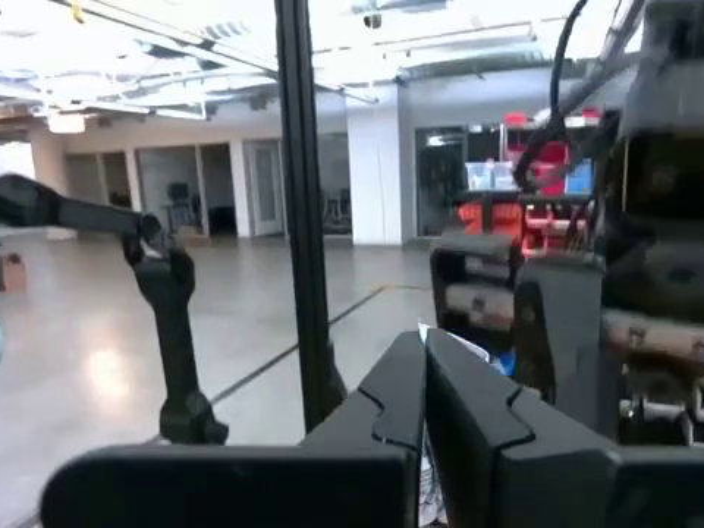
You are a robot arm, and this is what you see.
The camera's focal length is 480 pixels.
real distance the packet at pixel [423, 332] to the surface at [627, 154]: 10.4 centimetres
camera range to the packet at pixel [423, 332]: 10.2 centimetres
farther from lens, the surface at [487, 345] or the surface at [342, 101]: the surface at [342, 101]
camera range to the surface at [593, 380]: 13.9 centimetres
